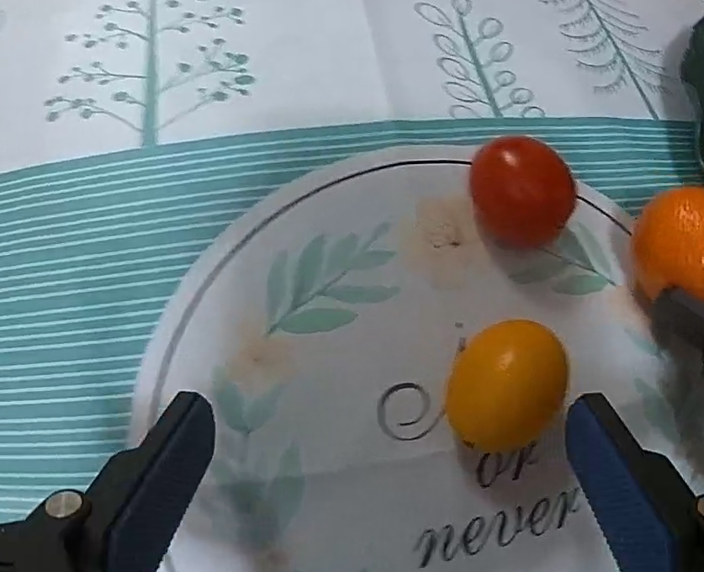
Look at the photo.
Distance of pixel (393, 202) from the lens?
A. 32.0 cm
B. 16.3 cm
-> B.
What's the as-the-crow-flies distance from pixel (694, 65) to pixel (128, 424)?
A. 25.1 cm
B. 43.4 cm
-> A.
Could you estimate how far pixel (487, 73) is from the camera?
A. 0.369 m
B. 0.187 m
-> B.
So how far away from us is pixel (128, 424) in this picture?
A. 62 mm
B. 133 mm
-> B.
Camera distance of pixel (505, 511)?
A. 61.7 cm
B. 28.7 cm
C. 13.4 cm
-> C.
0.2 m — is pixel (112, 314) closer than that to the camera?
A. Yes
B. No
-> A.
